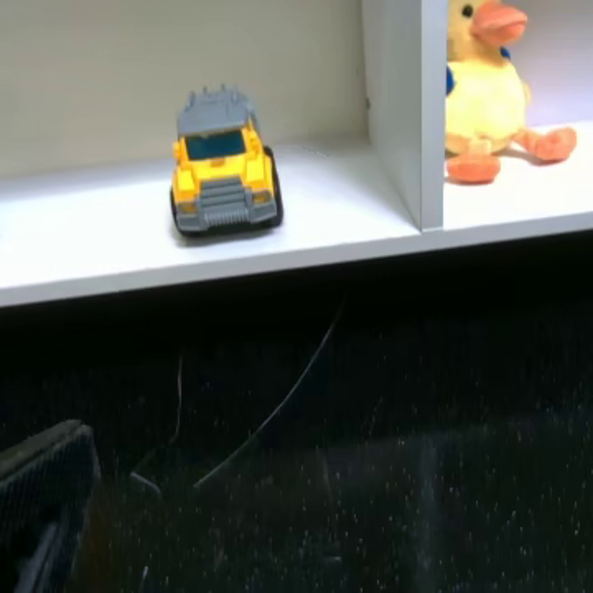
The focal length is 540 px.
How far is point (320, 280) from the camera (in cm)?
45.3
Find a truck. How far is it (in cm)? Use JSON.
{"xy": [226, 163], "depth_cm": 29.5}
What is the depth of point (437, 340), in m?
0.375
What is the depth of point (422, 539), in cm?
24.9
